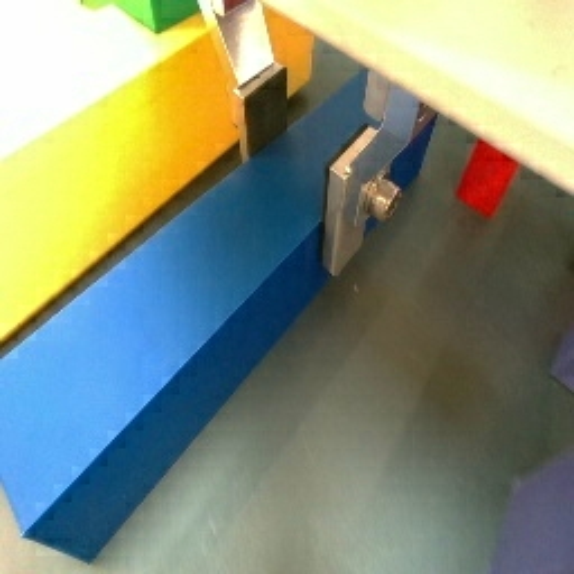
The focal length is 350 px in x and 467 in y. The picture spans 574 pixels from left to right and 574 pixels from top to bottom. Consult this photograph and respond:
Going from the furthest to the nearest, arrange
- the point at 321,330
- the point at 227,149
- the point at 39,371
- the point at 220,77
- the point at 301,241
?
the point at 227,149, the point at 220,77, the point at 321,330, the point at 301,241, the point at 39,371

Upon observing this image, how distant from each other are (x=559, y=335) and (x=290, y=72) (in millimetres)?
170

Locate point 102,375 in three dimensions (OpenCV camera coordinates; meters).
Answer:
(-0.046, 0.017, 0.090)

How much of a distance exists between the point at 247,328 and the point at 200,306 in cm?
1.8

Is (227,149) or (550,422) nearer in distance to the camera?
(550,422)

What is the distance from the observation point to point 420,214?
18.1 cm

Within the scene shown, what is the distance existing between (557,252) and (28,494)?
0.22 metres

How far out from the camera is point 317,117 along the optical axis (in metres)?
0.15

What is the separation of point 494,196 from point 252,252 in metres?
0.14

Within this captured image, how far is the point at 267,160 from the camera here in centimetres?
13.7

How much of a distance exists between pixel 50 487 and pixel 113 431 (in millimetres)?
15

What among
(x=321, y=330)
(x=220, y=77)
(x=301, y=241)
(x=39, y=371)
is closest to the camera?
(x=39, y=371)

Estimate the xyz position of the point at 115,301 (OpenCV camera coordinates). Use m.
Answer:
(-0.048, 0.003, 0.101)

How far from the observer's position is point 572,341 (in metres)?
0.14

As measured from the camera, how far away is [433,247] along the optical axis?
0.560ft

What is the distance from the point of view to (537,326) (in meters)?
0.15

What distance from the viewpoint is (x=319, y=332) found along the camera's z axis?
5.75 inches

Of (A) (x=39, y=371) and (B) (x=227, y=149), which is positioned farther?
(B) (x=227, y=149)

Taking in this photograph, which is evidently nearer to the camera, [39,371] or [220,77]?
[39,371]

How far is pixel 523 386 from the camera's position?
0.453ft

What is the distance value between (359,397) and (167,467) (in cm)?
7.1

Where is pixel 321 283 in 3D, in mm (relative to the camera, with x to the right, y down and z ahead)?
(18, -1, 153)

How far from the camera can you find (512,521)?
109mm
